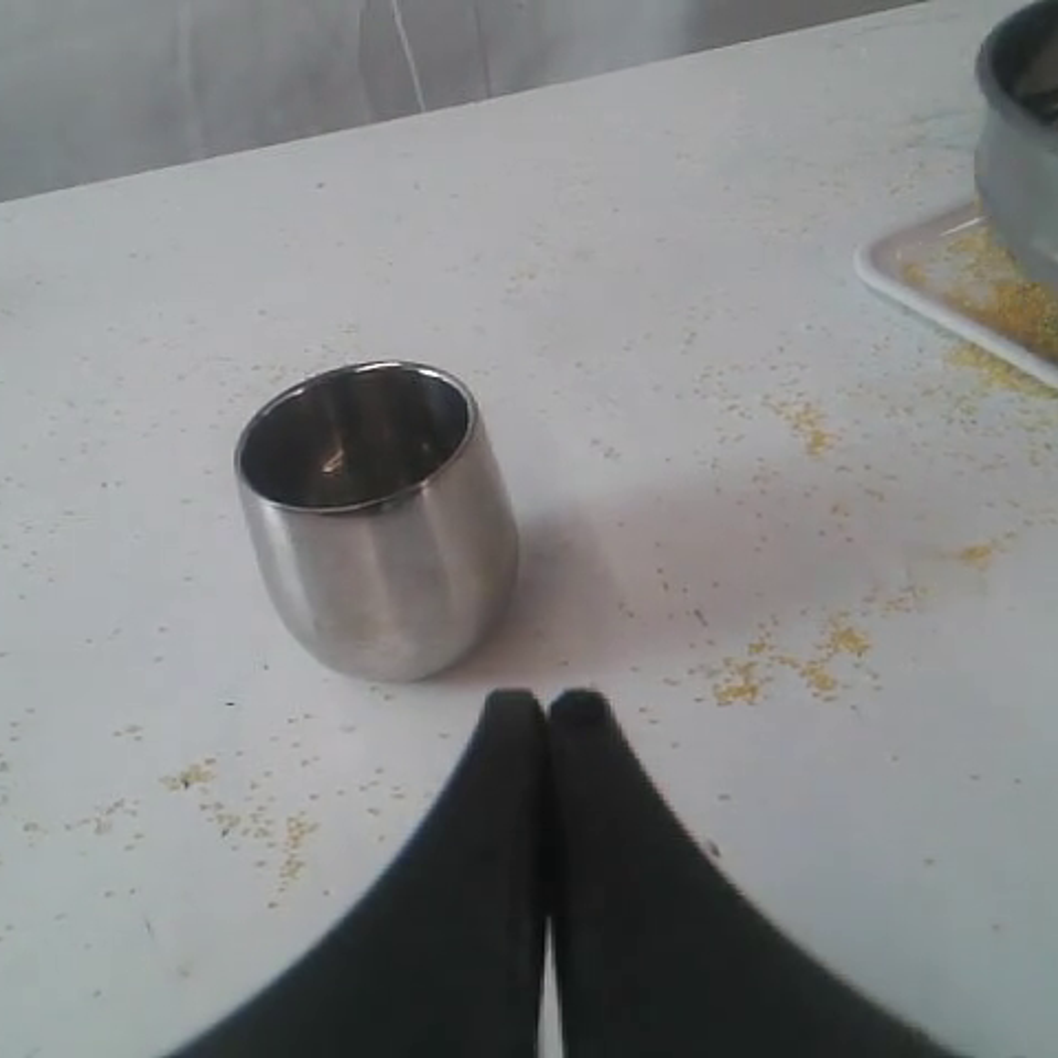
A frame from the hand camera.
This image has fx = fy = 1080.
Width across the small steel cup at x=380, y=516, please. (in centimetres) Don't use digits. Seven centimetres.
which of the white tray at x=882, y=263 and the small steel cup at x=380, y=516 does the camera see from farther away The white tray.
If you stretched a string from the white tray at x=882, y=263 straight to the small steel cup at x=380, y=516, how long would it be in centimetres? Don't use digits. Twenty-nine centimetres.
